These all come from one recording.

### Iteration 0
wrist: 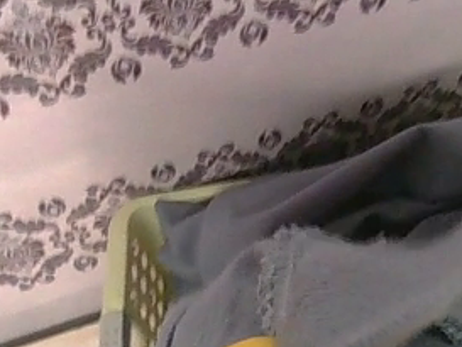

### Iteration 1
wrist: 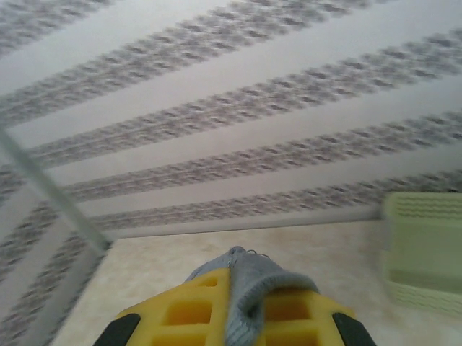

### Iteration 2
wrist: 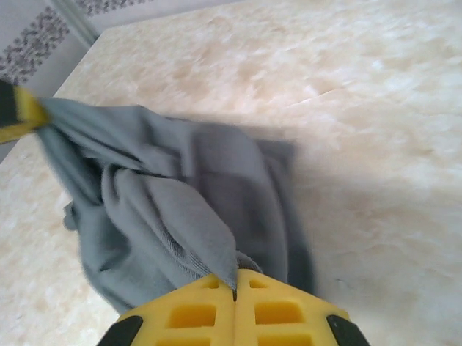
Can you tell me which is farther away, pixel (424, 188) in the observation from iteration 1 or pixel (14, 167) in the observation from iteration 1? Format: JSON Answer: {"value": "pixel (14, 167) in the observation from iteration 1"}
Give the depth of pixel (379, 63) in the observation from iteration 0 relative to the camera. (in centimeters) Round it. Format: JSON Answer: {"value_cm": 34}
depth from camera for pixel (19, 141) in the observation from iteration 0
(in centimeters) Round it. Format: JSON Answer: {"value_cm": 31}
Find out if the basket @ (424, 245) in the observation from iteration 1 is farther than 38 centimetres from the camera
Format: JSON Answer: {"value": true}
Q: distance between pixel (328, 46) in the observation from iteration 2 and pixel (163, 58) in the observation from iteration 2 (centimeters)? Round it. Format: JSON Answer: {"value_cm": 31}
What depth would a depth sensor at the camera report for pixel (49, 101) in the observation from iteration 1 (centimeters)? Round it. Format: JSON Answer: {"value_cm": 63}
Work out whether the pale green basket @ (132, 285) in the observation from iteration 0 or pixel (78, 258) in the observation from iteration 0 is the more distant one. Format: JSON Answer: {"value": "pixel (78, 258) in the observation from iteration 0"}
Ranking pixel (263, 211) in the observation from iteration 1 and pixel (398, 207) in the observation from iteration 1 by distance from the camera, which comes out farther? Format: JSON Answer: {"value": "pixel (263, 211) in the observation from iteration 1"}
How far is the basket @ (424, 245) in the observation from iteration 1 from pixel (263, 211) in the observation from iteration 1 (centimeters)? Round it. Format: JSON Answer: {"value_cm": 35}
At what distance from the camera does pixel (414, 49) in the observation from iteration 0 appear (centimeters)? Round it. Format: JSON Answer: {"value_cm": 34}
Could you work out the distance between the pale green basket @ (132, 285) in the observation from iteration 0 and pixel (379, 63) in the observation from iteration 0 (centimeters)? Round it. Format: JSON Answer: {"value_cm": 17}
